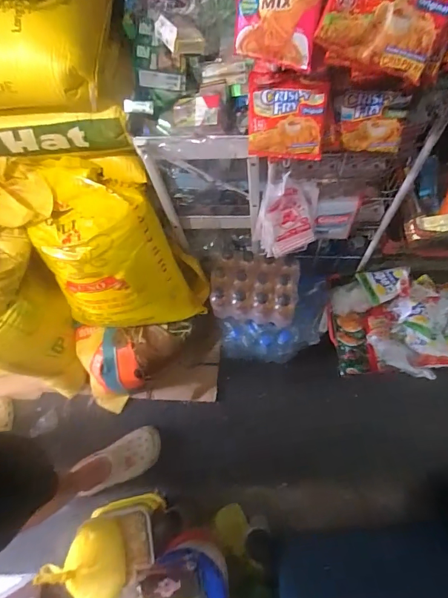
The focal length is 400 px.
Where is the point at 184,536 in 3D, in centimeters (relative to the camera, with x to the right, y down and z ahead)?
(-9.7, 58.6, 104.0)

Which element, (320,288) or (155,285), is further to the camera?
(320,288)

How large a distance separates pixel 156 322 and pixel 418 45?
3.025 ft

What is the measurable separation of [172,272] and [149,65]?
509 millimetres

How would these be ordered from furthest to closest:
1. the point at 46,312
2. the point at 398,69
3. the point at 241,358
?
the point at 241,358, the point at 46,312, the point at 398,69

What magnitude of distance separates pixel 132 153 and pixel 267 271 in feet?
1.57

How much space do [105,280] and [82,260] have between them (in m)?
0.08

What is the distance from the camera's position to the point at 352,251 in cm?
119.5

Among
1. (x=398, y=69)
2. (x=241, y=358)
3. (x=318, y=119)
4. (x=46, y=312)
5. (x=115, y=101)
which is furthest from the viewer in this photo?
(x=241, y=358)

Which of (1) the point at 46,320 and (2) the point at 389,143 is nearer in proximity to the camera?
(2) the point at 389,143

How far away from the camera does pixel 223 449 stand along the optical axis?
1.41 m

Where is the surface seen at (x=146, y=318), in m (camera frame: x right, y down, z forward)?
(-0.210, 0.049, 1.107)

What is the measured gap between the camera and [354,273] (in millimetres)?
1253

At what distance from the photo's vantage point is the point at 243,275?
1.12 m

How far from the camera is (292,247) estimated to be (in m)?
0.96

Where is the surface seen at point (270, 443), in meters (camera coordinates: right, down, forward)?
(0.164, 0.492, 1.401)

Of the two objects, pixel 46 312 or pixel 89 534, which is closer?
pixel 89 534

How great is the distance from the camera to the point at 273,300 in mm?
1077

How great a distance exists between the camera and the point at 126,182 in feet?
3.10

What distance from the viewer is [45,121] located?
0.83 metres

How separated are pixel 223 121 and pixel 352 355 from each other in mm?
819

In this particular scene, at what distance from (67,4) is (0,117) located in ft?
0.89

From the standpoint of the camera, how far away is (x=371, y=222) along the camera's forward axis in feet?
3.40
